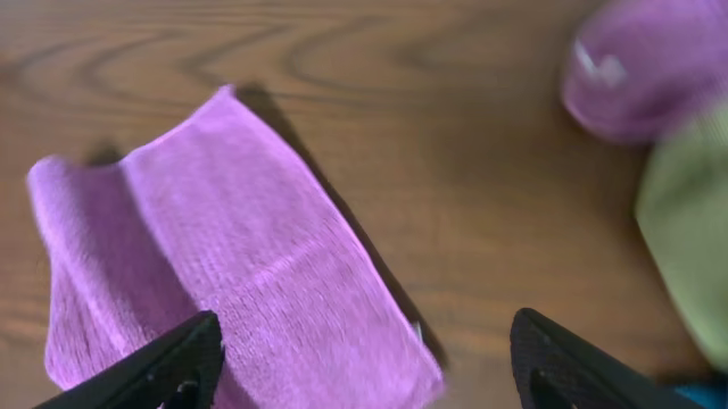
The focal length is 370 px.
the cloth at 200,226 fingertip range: 24.6cm.
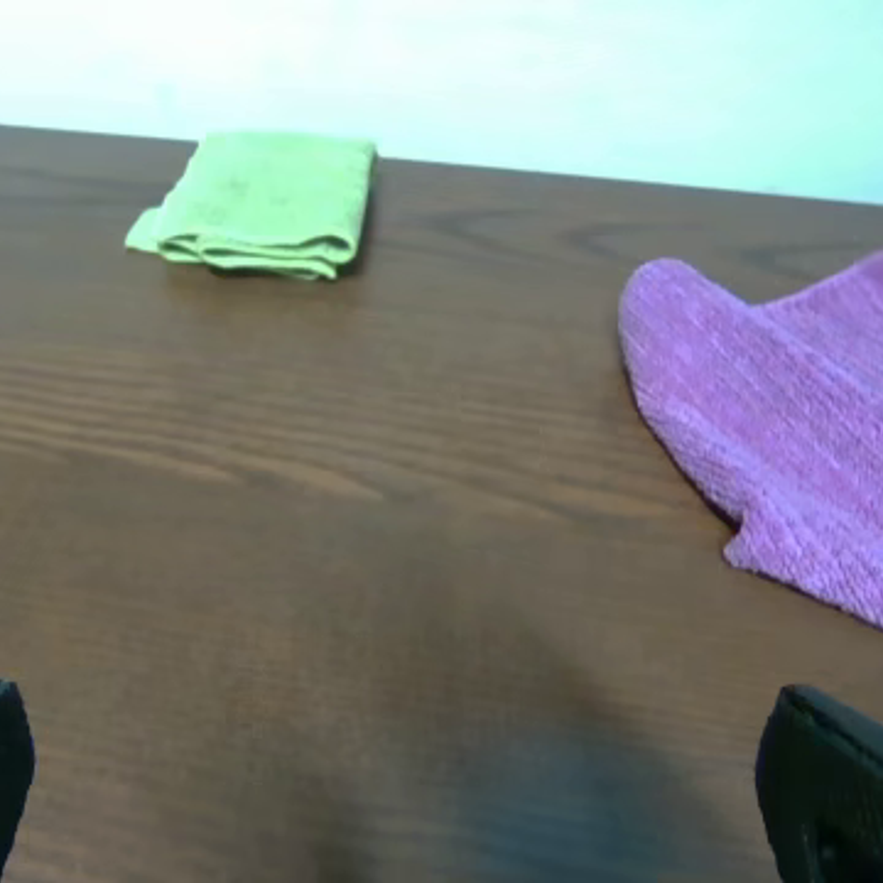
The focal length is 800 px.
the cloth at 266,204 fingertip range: 41.0cm.
